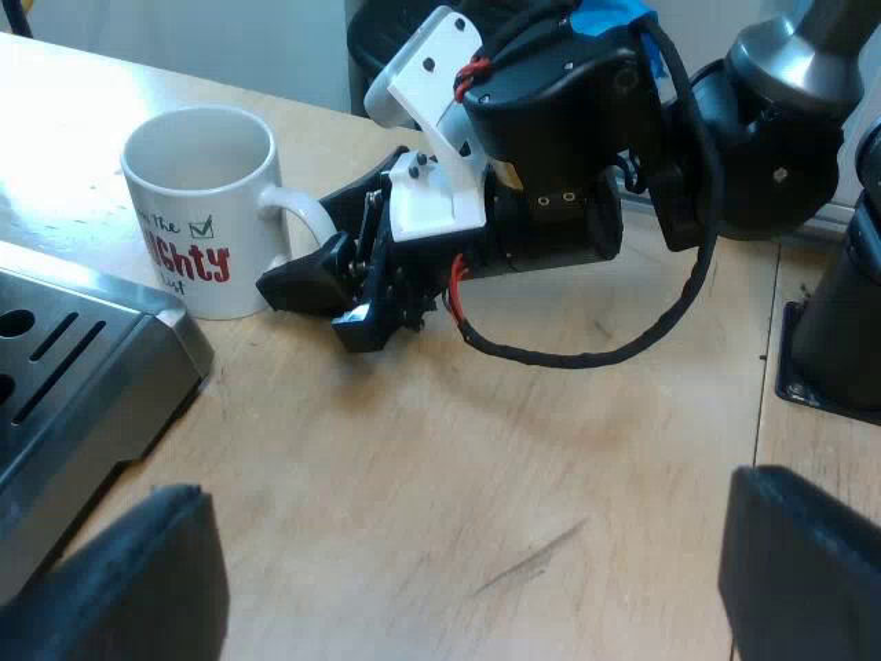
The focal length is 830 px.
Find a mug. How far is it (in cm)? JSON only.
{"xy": [193, 207], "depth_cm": 42.4}
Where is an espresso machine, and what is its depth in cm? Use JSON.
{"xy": [97, 386], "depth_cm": 38.3}
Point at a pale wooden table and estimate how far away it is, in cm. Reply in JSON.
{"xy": [454, 482], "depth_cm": 42.3}
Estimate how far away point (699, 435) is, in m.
0.45
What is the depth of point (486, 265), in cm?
39.6
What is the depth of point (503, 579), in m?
0.39
